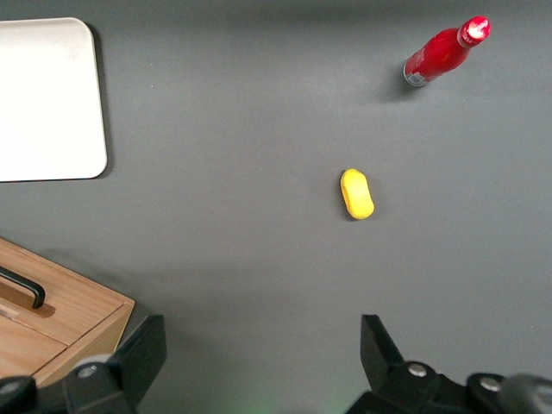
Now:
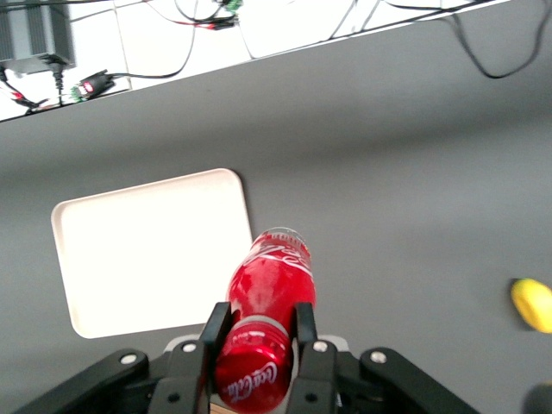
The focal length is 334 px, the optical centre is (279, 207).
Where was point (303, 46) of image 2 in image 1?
out of view
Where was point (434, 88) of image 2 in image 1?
out of view
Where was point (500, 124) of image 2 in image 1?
[351, 18]
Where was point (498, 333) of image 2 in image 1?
[318, 221]
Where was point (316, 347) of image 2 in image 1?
on the gripper
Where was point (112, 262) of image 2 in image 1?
out of view
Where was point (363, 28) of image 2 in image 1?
out of view
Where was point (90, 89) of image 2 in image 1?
out of view
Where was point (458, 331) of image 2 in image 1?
[283, 216]
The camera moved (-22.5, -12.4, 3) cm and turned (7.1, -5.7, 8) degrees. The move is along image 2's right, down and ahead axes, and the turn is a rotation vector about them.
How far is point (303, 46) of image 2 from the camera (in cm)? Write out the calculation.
In image 1: out of view, so can't triangulate
Depth ≈ 58.1 cm
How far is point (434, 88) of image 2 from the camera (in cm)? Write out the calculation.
In image 1: out of view, so can't triangulate
Depth ≈ 54.0 cm
